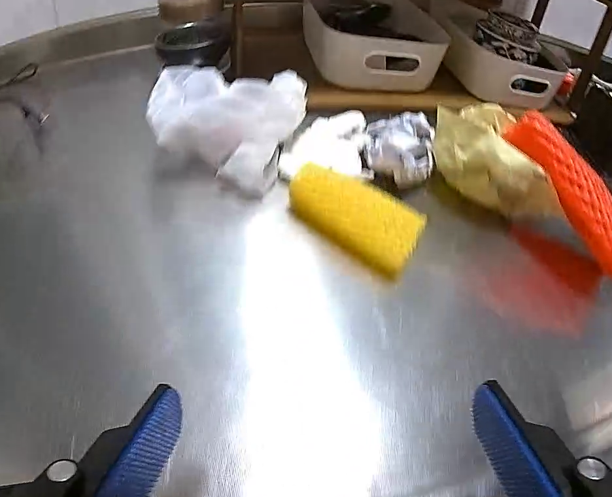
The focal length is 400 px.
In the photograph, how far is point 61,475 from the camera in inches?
2.56

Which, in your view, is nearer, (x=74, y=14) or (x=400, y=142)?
(x=400, y=142)

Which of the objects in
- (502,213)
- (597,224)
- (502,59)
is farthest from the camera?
(502,59)

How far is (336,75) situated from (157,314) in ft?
0.966

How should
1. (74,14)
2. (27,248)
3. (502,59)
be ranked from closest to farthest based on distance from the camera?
(27,248), (502,59), (74,14)

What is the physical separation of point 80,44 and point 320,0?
1.110 ft

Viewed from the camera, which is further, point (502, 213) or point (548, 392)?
point (502, 213)

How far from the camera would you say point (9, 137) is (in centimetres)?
34.5

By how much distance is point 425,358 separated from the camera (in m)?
0.223

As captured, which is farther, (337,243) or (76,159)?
(76,159)

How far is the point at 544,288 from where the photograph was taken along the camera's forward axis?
26.2cm

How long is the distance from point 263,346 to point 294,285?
0.149ft

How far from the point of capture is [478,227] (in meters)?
0.294

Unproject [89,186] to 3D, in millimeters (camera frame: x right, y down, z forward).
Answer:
(-179, -54, 297)

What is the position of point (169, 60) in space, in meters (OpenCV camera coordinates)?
(-0.143, -0.197, 0.370)

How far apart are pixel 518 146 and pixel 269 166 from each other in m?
0.180

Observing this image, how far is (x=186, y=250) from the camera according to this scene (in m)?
0.261

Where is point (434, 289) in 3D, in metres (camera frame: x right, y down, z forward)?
(0.084, 0.026, 0.254)

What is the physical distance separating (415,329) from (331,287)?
5.9 centimetres

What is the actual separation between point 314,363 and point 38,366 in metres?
0.171

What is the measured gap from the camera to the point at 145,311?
9.03 inches

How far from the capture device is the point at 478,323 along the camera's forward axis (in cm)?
24.0

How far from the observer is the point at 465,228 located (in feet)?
0.960
